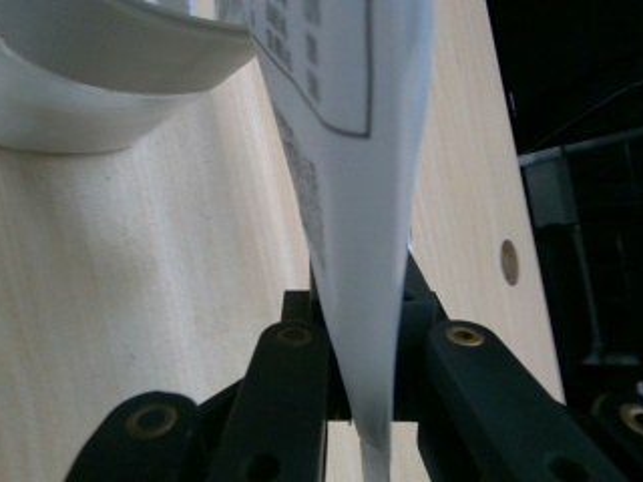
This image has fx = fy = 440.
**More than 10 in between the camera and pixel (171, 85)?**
no

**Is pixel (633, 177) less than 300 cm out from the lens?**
yes

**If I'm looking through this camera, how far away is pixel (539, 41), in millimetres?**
1597 mm from the camera.

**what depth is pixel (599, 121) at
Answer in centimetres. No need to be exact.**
About 144 cm.

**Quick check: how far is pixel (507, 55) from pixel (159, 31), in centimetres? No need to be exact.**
Approximately 188 cm.

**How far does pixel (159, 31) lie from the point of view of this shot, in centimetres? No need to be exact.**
It's about 9 cm away.

